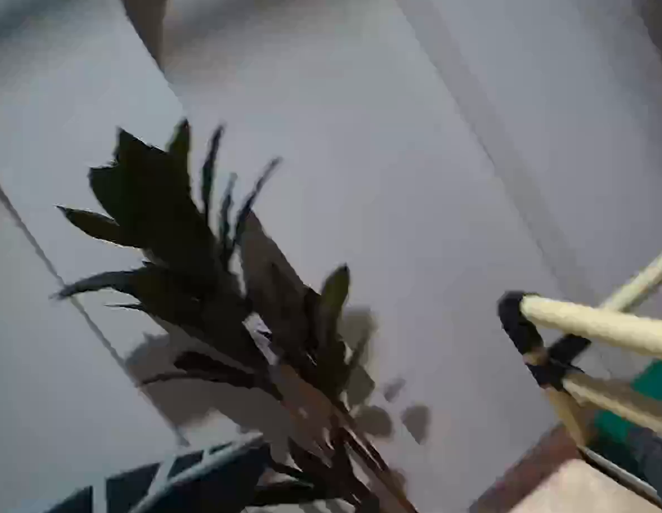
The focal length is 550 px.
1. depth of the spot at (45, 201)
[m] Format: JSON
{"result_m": 1.556}
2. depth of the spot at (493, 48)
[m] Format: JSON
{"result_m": 1.799}
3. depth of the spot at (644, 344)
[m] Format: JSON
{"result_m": 0.347}
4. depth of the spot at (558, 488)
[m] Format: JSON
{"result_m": 0.598}
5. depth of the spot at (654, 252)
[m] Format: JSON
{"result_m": 1.930}
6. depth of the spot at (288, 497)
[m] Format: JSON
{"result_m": 1.386}
